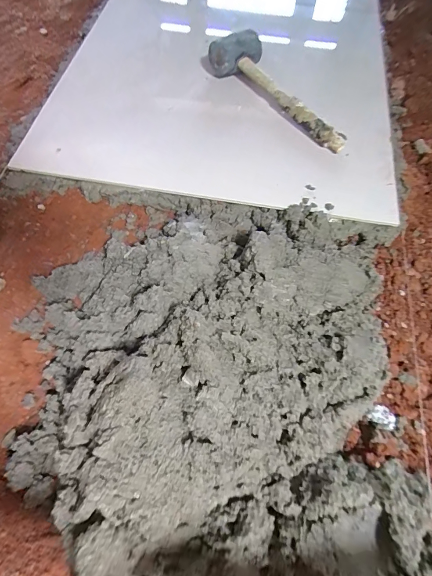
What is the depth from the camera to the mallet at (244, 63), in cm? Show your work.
Opposite edges: (230, 34), (334, 153)
Physical span parallel to the image plane ~ 28.7 cm
Apparent span = sqrt((334 - 230)**2 + (153 - 34)**2) = 158 px
Focal length ~ 340 px
Depth = focal length * physical span / apparent span = 340 * 28.7 / 158 = 61.8 cm
